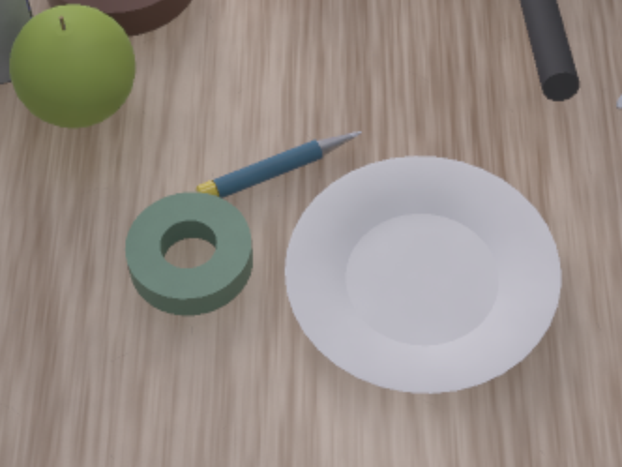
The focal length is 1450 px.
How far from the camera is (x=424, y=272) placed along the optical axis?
82.4cm

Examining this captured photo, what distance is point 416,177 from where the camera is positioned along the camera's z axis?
2.789 ft

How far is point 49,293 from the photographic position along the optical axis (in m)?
0.827

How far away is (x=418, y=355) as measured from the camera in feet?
2.594
